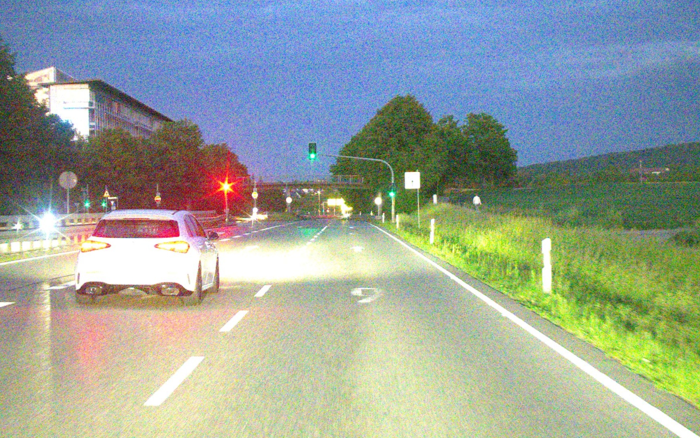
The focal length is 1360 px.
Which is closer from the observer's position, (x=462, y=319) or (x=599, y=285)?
(x=462, y=319)

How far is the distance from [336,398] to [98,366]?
3033 mm

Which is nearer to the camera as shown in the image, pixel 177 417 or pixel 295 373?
pixel 177 417

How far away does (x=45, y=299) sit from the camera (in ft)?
69.2

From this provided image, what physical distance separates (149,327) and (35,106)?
191 ft

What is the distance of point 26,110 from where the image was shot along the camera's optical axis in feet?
245

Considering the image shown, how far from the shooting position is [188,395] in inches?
427

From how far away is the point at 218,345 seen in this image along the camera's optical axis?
14951 millimetres

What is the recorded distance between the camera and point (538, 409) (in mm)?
10176

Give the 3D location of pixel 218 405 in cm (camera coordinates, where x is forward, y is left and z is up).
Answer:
(1034, 100, -140)

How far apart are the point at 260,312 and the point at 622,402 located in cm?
924

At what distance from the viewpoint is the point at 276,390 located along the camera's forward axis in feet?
36.7

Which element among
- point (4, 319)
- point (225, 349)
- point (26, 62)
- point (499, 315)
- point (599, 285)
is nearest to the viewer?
point (225, 349)

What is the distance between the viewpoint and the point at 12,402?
10.5 m

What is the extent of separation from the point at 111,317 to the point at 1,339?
295 cm

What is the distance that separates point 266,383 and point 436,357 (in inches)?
101

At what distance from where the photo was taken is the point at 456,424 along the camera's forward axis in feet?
31.1

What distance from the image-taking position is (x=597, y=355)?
1410cm

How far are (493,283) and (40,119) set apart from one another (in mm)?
52256

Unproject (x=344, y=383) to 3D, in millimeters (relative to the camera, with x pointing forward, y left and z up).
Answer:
(11606, 45, -1386)

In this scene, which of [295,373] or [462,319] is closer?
[295,373]

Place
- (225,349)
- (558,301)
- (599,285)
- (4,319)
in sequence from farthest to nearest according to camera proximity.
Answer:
(599,285), (558,301), (4,319), (225,349)

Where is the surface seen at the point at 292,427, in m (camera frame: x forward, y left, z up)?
(9.30, 0.39, -1.41)
